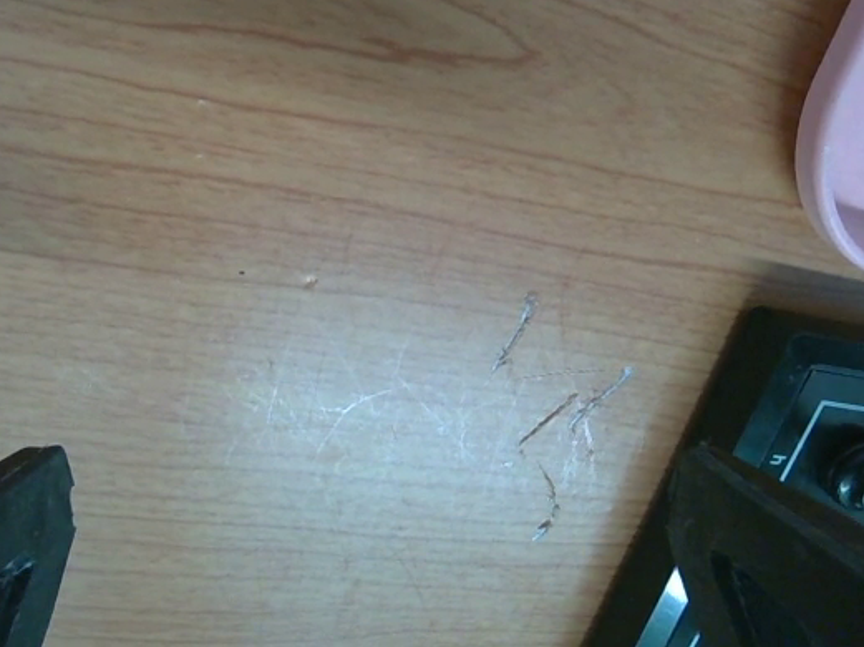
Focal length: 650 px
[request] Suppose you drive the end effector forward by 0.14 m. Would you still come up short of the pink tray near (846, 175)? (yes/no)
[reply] no
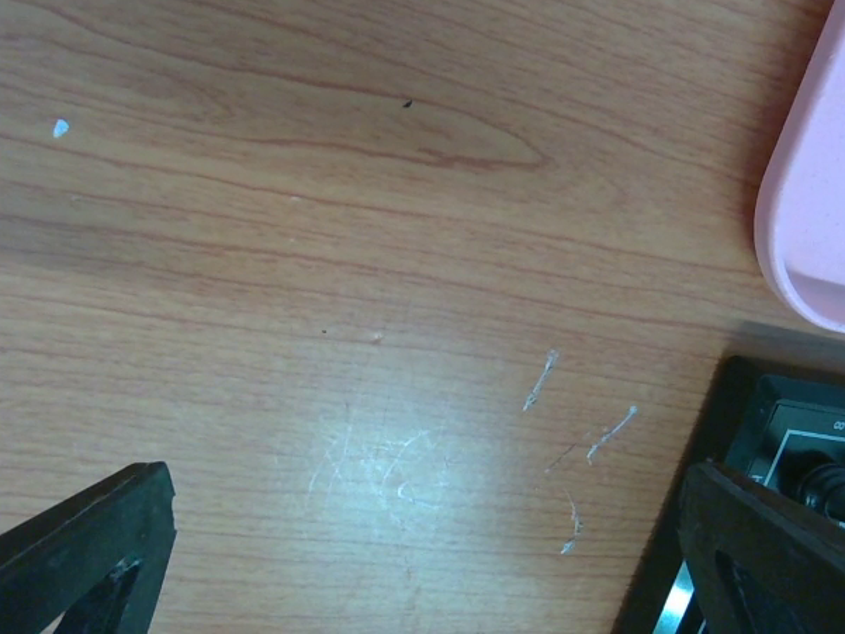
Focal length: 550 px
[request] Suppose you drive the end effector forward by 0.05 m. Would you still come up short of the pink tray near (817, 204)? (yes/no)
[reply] yes
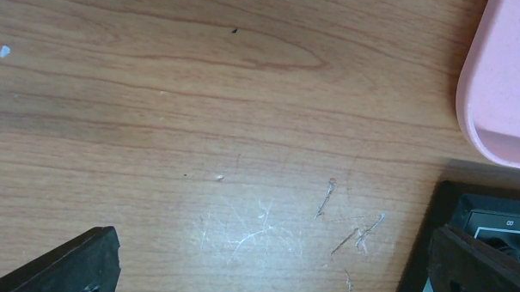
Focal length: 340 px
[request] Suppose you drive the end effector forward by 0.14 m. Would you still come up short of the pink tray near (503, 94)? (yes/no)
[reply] no
